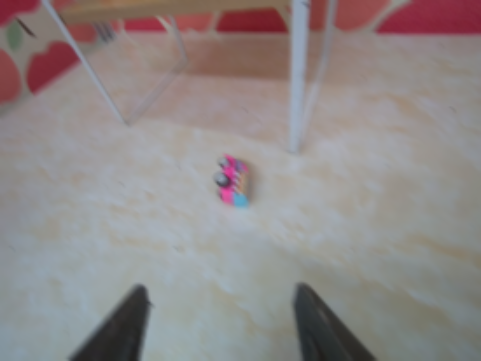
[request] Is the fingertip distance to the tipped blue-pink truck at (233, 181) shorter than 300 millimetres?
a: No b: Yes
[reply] b: Yes
